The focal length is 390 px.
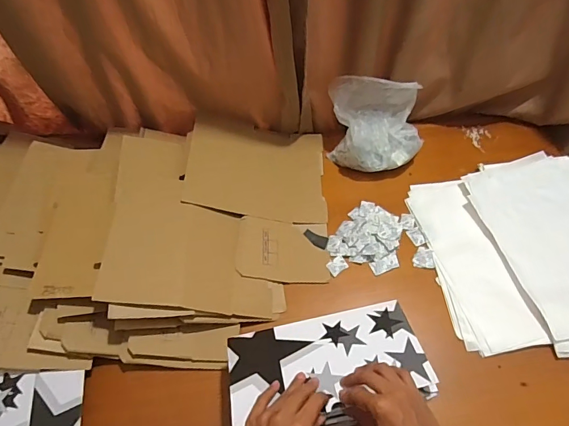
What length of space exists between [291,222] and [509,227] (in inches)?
17.38

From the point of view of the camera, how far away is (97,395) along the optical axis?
0.67 metres

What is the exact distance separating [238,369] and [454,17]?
75.5 centimetres

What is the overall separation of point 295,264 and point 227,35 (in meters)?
0.46

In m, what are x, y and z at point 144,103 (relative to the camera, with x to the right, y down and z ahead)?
(-0.313, -0.245, 0.879)

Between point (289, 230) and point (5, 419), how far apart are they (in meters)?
0.58

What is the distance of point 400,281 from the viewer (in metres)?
0.77

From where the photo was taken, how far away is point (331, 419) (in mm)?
537

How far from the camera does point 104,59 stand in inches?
29.93

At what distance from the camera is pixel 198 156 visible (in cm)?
87.1

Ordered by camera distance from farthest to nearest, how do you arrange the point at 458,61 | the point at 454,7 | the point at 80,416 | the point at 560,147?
1. the point at 560,147
2. the point at 458,61
3. the point at 454,7
4. the point at 80,416

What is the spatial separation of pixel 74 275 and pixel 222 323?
271mm

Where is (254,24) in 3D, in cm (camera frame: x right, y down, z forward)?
(-5.4, -34.1, 71.1)

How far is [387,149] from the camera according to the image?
2.884ft

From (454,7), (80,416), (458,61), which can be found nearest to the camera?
(80,416)

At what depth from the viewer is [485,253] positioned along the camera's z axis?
0.78m

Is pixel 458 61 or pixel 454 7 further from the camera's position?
pixel 458 61

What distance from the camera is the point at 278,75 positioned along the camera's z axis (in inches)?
31.89

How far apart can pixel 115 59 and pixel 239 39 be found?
246 millimetres

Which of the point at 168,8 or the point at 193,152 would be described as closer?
the point at 168,8

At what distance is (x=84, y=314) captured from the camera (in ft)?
2.25

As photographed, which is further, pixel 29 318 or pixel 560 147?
pixel 560 147

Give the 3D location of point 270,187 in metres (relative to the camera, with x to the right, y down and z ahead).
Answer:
(-0.032, -0.058, 0.883)
